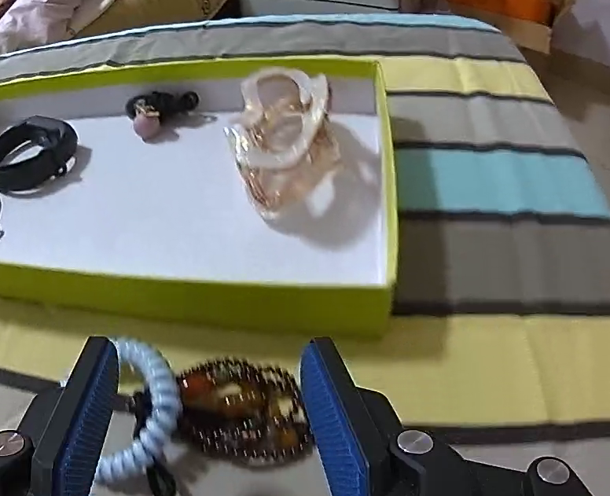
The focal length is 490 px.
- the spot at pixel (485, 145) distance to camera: 24.9 cm
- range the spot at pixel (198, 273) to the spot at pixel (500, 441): 13.7 cm
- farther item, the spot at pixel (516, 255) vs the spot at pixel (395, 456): the spot at pixel (516, 255)
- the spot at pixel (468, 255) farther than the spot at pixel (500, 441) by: 5.3 cm
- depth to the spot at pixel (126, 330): 18.3 cm
